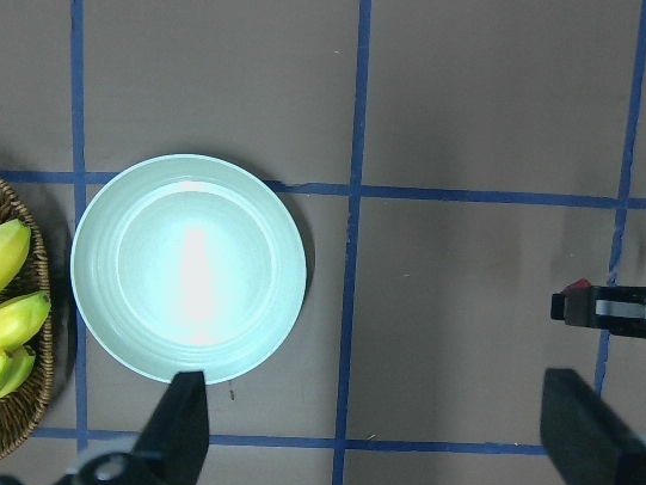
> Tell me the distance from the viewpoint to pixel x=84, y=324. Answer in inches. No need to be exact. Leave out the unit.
20
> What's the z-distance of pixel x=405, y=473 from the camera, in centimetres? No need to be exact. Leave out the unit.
52
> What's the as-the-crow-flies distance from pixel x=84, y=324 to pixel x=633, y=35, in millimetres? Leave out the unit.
537
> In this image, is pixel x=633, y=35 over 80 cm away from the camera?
No.
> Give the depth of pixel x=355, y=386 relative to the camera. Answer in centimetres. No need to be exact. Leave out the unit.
51
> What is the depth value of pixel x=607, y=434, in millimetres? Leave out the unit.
109
